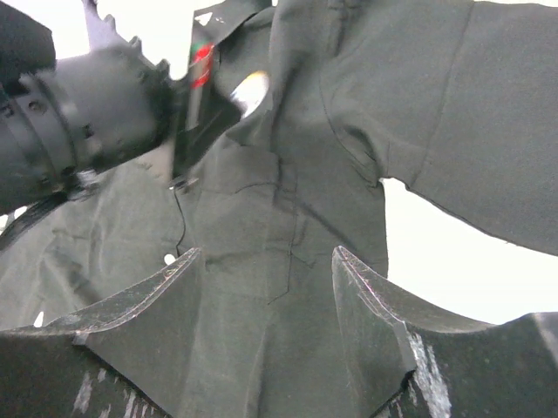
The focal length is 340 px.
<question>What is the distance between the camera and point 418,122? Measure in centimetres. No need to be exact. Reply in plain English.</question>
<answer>The distance from the camera to point 418,122 comes out to 26 cm.</answer>
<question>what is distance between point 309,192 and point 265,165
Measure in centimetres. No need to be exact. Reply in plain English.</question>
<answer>The 3D distance between point 309,192 and point 265,165 comes to 4 cm.</answer>
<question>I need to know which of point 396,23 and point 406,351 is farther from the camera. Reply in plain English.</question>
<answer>Of point 396,23 and point 406,351, the more distant from the viewpoint is point 396,23.</answer>
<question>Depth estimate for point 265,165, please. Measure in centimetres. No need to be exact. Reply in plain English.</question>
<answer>The z-distance from the camera to point 265,165 is 29 cm.</answer>
